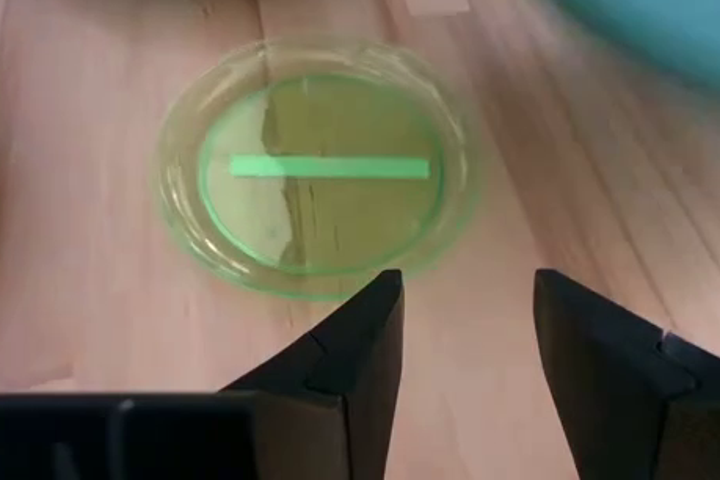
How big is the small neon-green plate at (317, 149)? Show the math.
Actual span ≈ 15.5 cm
Edge pixels: (156, 169), (474, 169)
Span in the image = 474 − 156 = 318 px
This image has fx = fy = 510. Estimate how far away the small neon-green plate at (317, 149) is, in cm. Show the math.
Distance = focal length × actual span ÷ span in the image = 510 × 15.5 ÷ 318 = 24.9 cm
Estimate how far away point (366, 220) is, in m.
0.24
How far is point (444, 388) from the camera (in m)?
0.21
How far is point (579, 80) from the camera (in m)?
0.31
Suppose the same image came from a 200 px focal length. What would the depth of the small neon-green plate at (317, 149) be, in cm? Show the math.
Distance = focal length × actual span ÷ span in the image = 200 × 15.5 ÷ 318 = 9.7 cm
